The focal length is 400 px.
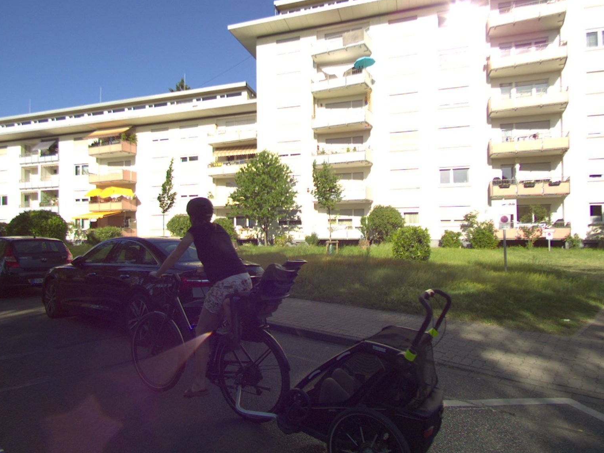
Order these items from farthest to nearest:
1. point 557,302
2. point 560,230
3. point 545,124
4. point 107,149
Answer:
point 107,149 → point 545,124 → point 560,230 → point 557,302

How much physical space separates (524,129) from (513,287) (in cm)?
2384

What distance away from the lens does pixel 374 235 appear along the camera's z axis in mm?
29256

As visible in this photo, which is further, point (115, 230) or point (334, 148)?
point (115, 230)

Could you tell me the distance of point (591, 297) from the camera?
327 inches

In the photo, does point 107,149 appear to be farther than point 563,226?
Yes

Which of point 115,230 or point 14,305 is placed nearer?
point 14,305

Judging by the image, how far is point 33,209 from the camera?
44021 mm

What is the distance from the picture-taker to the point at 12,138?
4494 centimetres

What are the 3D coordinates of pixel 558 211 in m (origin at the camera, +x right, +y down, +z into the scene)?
(16.84, -0.98, 27.24)

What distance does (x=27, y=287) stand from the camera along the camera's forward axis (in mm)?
8995

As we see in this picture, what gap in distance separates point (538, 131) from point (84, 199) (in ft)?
134

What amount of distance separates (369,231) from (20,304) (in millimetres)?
21255

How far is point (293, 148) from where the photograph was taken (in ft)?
106

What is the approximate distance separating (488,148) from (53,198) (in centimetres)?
4382

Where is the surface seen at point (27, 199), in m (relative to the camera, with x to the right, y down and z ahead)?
(-31.05, -2.93, 42.85)

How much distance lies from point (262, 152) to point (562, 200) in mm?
21466

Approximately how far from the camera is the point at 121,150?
36.9m

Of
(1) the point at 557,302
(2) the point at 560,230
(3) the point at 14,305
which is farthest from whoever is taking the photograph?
(2) the point at 560,230

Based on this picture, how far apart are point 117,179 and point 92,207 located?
144 inches

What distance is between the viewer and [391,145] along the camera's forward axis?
30.0 m

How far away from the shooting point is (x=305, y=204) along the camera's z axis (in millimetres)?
31678

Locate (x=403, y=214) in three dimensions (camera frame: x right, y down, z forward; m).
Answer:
(7.41, -0.85, 29.70)
